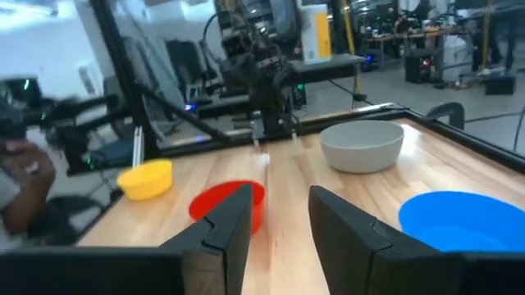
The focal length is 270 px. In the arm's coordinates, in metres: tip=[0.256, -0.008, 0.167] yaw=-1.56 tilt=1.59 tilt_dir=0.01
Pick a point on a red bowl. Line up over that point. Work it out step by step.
Red bowl: at (205, 201)
Where the gripper would land: below the picture
Gap right in the picture ~ -0.138 m
Gap up in the picture ~ 0.289 m
Picture right, in the arm's axes = (cos(yaw), sin(yaw)) = (cos(-1.56), sin(-1.56)) = (0.011, -1.000)
Picture up, in the arm's axes = (-sin(yaw), cos(yaw)) = (1.000, 0.011)
Move = gap right * picture right + gap up * picture up = -0.138 * (0.011, -1.000) + 0.289 * (1.000, 0.011) = (0.287, 0.141) m
New position = tip + move = (0.256, -0.008) + (0.287, 0.141) = (0.543, 0.133) m
Length of the move = sqrt(0.287**2 + 0.141**2) = 0.320 m
Lined up already (within 0.02 m)? 0.320 >= 0.02, so no
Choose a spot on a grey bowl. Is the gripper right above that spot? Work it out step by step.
Grey bowl: at (358, 151)
Where the gripper would land: below the picture
Gap right in the picture ~ 0.133 m
Gap up in the picture ~ 0.341 m
Picture right, in the arm's axes = (cos(yaw), sin(yaw)) = (cos(-1.56), sin(-1.56)) = (0.011, -1.000)
Picture up, in the arm's axes = (-sin(yaw), cos(yaw)) = (1.000, 0.011)
Move = gap right * picture right + gap up * picture up = 0.133 * (0.011, -1.000) + 0.341 * (1.000, 0.011) = (0.342, -0.129) m
New position = tip + move = (0.256, -0.008) + (0.342, -0.129) = (0.598, -0.137) m
Length of the move = sqrt(0.342**2 + (-0.129)**2) = 0.366 m
Lined up (within 0.02 m)? 0.366 >= 0.02, so no
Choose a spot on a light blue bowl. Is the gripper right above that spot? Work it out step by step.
Light blue bowl: at (460, 221)
Where the gripper would land: below the picture
Gap right in the picture ~ 0.199 m
Gap up in the picture ~ 0.176 m
Picture right, in the arm's axes = (cos(yaw), sin(yaw)) = (cos(-1.56), sin(-1.56)) = (0.011, -1.000)
Picture up, in the arm's axes = (-sin(yaw), cos(yaw)) = (1.000, 0.011)
Move = gap right * picture right + gap up * picture up = 0.199 * (0.011, -1.000) + 0.176 * (1.000, 0.011) = (0.178, -0.197) m
New position = tip + move = (0.256, -0.008) + (0.178, -0.197) = (0.434, -0.205) m
Length of the move = sqrt(0.178**2 + (-0.197)**2) = 0.266 m
Lined up (within 0.02 m)? 0.266 >= 0.02, so no
